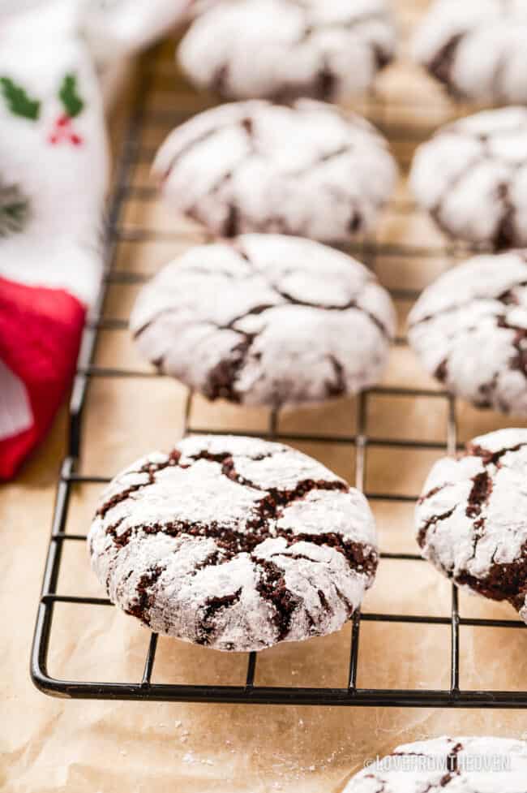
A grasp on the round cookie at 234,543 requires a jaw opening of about 2.5 inches.
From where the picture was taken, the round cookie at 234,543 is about 12.8 inches away.
